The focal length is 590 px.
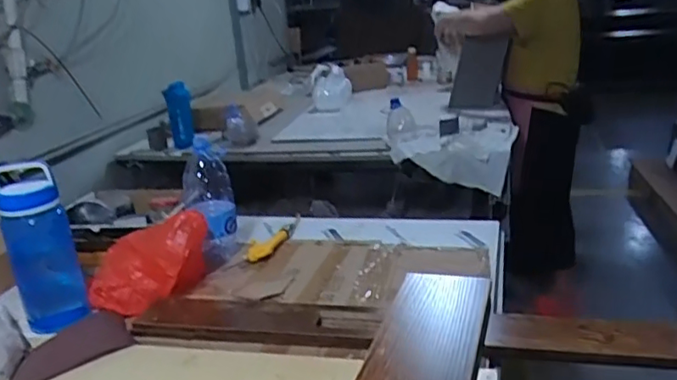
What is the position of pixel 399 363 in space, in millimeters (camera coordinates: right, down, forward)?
(48, 138, 468)

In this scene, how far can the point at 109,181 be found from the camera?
2.040m

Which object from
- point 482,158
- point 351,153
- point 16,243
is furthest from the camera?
point 351,153

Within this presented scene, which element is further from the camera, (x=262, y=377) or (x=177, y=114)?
(x=177, y=114)

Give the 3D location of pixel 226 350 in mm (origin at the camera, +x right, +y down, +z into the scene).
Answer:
(-170, 243, 887)

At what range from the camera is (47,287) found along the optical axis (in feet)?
3.294

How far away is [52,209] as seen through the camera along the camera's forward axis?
0.991m

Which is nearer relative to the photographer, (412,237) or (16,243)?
(16,243)

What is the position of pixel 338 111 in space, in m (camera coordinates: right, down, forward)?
(0.002, -0.314, 2.351)

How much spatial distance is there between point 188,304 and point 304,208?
127.9 cm

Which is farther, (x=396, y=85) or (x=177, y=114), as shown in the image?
(x=396, y=85)

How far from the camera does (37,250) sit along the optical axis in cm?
98.9

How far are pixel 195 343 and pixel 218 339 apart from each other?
1.52 inches

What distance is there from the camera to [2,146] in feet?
5.493

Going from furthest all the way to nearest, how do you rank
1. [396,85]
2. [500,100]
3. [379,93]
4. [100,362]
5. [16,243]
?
[396,85] → [379,93] → [500,100] → [16,243] → [100,362]

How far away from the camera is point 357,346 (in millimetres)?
867

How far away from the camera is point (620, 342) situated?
789mm

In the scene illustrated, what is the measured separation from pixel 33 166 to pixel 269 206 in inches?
59.18

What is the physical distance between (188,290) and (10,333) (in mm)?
317

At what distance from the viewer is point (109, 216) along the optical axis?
1.351m

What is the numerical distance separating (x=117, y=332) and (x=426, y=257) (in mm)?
583

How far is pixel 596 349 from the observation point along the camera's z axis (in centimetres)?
78.8

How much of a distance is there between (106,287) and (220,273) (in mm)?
205
